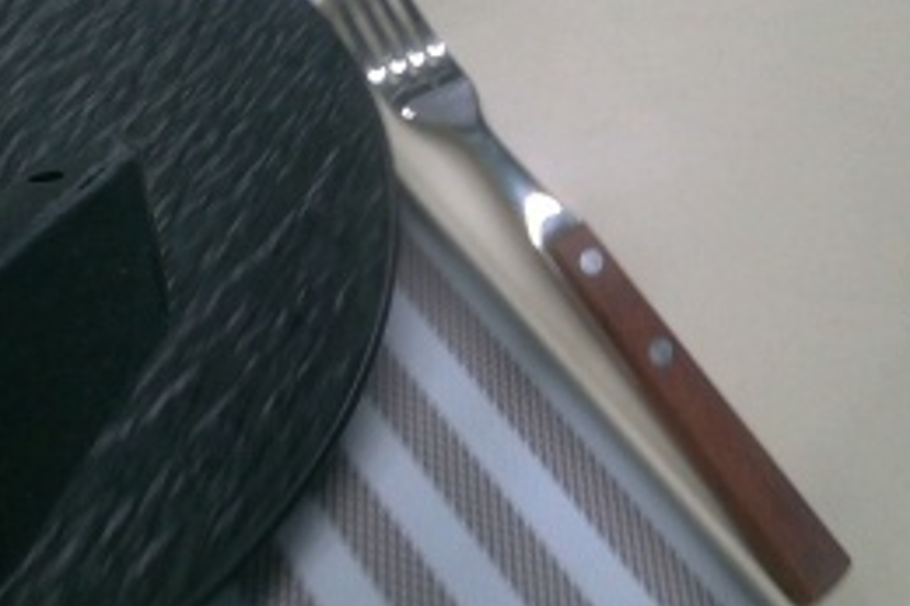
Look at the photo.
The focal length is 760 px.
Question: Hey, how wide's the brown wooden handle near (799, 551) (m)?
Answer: About 0.014 meters

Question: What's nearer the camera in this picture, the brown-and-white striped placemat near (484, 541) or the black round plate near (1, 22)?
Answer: The brown-and-white striped placemat

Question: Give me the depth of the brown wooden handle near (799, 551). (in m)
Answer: About 0.165 meters

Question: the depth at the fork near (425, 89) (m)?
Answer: About 0.215 meters

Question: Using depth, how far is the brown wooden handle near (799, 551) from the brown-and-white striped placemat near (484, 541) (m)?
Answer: About 0.069 meters

